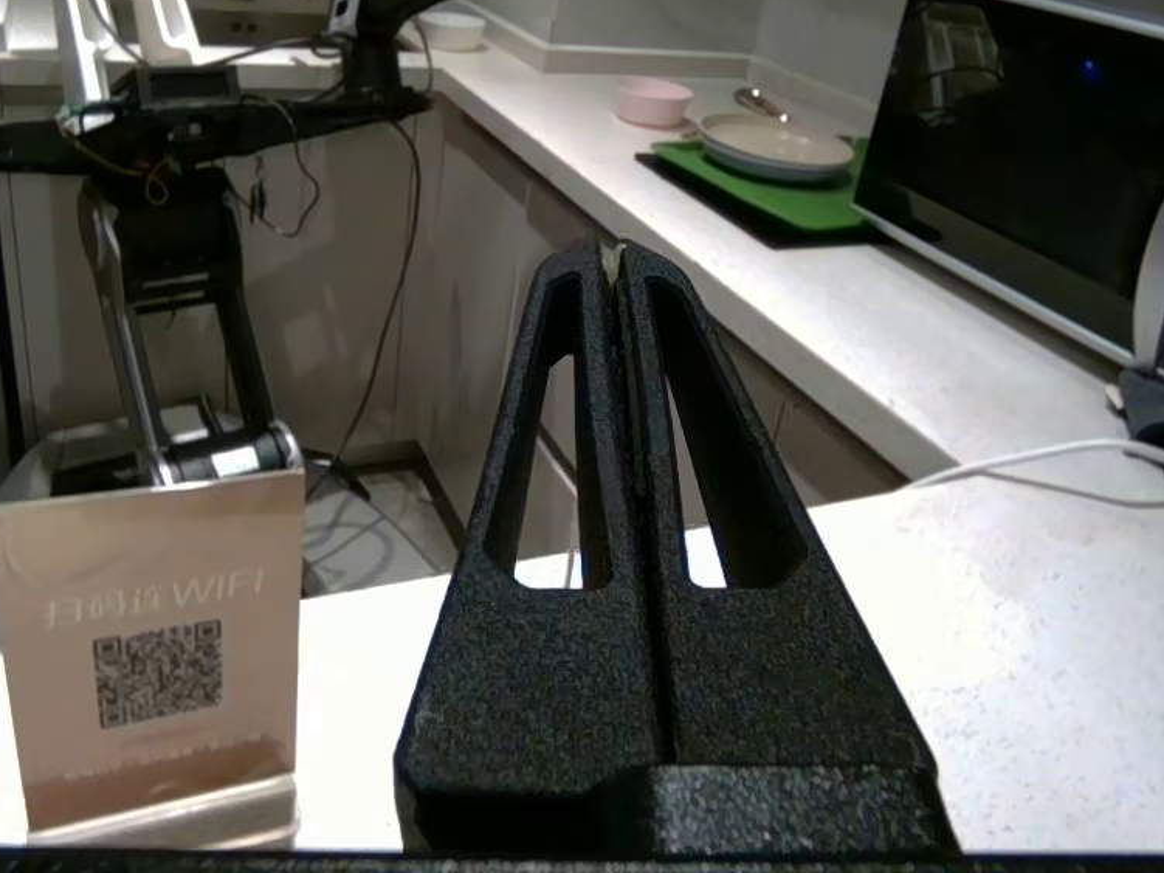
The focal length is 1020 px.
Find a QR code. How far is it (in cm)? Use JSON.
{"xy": [158, 669], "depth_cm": 36.3}
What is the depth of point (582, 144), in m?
1.323
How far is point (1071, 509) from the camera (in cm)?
67.0
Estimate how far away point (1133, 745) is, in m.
0.491
